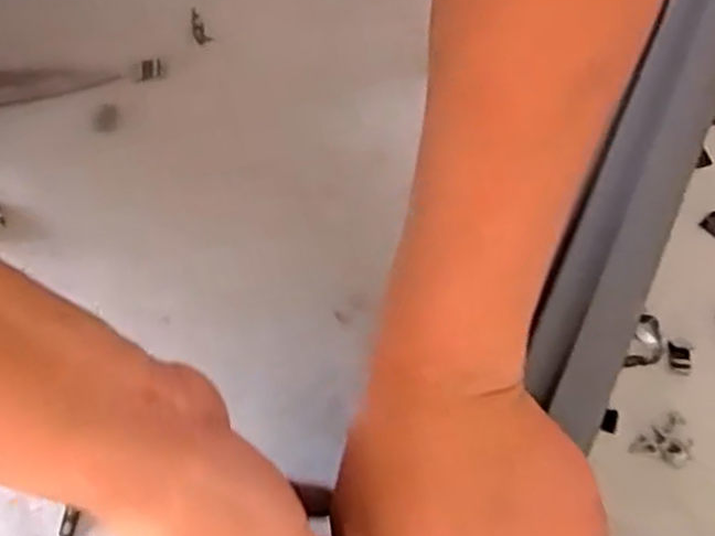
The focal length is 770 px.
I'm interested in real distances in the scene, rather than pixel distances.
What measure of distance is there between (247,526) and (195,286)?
0.589ft

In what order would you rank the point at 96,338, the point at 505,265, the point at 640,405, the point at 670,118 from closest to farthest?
the point at 96,338 → the point at 505,265 → the point at 670,118 → the point at 640,405

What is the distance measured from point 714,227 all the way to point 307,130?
0.730 feet

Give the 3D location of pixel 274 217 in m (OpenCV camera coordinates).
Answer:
(-0.046, -0.027, 0.401)

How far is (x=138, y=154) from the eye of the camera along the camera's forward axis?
1.301ft

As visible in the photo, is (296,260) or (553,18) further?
(296,260)

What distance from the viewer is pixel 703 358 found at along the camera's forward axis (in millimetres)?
431

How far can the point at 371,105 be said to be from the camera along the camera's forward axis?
42.5cm

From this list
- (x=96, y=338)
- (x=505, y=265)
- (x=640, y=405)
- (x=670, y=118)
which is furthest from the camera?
(x=640, y=405)

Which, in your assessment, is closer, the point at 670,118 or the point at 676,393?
the point at 670,118

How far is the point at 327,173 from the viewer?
40.8cm

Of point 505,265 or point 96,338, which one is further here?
point 505,265

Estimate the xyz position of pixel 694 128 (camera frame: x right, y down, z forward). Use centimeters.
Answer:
(14.5, -6.4, 37.1)

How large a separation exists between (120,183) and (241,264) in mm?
77

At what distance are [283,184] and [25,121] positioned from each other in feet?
0.460

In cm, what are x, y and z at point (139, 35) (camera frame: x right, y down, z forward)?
(-12.4, -13.1, 41.2)

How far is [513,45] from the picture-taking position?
25.2 centimetres

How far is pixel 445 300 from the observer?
276mm

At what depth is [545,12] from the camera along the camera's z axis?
0.805 feet

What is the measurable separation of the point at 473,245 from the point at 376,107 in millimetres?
174

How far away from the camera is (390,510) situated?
0.282 m

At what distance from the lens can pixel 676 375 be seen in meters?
0.425

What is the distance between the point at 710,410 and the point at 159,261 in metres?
0.283
